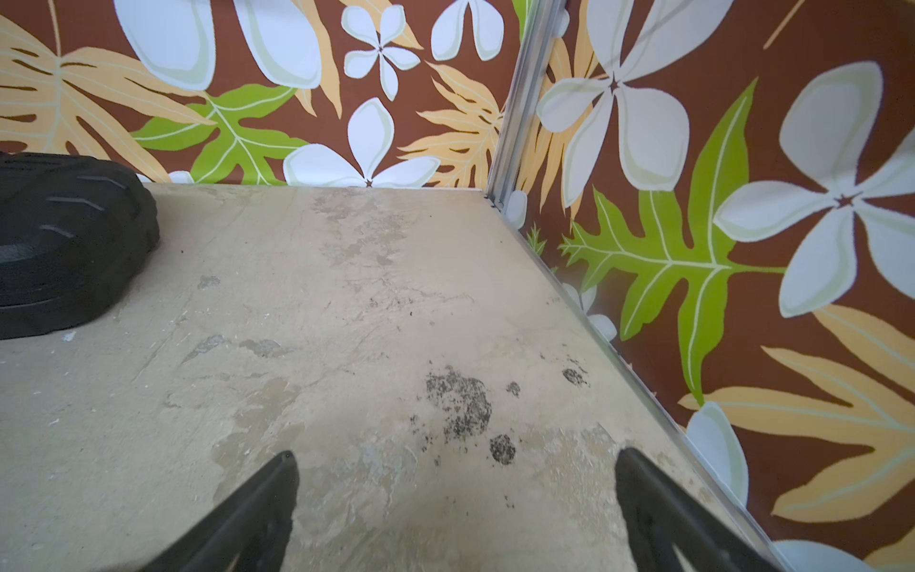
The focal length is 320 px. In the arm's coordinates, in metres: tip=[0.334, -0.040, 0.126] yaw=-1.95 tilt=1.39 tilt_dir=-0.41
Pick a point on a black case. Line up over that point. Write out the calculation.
Black case: pixel (77, 207)
Spot straight below the gripper: below the picture
Gap right in the picture ~ -0.264 m
Gap up in the picture ~ 0.161 m
Picture right, in the arm's axes = (cos(yaw), sin(yaw)) = (cos(-1.95), sin(-1.95)) = (-0.370, -0.929)
Picture up, in the arm's axes = (-sin(yaw), cos(yaw)) = (0.929, -0.370)
Move = gap right * picture right + gap up * picture up = -0.264 * (-0.370, -0.929) + 0.161 * (0.929, -0.370) = (0.247, 0.186) m
New position = tip + move = (0.334, -0.040) + (0.247, 0.186) = (0.581, 0.146) m
Distance to move = sqrt(0.247**2 + 0.186**2) = 0.309 m
Lined up to begin with (within 0.02 m)? 0.309 >= 0.02, so no
